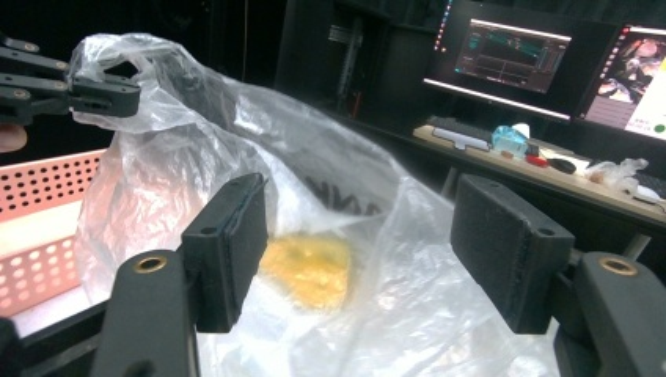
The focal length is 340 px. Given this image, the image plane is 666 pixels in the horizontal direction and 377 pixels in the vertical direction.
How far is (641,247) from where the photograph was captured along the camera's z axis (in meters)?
1.258

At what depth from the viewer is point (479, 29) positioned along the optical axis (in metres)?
1.375

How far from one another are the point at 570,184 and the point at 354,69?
1.374m

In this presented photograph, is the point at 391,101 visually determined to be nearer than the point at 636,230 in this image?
No

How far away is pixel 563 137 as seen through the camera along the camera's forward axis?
144.8cm

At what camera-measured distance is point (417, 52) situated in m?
1.882

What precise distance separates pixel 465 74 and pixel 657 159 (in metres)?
0.754

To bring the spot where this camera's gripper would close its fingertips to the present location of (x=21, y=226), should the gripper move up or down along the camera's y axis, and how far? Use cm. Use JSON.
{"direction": "down", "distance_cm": 4.6}

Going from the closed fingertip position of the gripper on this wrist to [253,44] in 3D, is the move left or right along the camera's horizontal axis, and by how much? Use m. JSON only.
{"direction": "left", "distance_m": 0.339}

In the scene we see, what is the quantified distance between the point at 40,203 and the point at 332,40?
5.410 ft

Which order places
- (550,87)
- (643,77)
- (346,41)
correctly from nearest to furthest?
(643,77) < (550,87) < (346,41)

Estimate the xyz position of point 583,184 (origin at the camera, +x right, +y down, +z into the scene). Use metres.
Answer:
(0.781, -0.015, 1.049)

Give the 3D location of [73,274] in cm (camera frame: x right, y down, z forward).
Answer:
(-30.9, 10.1, 40.3)

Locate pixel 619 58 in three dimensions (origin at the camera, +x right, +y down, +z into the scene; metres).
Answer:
(1.006, -0.456, 1.183)

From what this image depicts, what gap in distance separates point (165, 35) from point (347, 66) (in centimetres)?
101.6

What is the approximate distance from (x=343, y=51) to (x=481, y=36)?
81.4 cm

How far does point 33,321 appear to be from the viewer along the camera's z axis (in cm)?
36.5

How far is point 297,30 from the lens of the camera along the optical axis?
1.423 metres

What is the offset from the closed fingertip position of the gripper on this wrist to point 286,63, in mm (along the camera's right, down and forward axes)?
(-202, -547, 1344)

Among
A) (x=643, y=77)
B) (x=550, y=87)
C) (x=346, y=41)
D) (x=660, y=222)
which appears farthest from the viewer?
(x=346, y=41)

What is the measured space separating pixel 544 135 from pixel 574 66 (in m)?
0.330

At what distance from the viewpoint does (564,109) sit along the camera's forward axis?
1.310 metres

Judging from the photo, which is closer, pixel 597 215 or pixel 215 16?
pixel 597 215

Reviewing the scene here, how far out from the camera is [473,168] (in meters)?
1.038

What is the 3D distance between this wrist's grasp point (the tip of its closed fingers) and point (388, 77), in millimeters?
2025

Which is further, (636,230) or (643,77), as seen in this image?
(643,77)

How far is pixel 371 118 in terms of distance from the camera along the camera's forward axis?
2110 mm
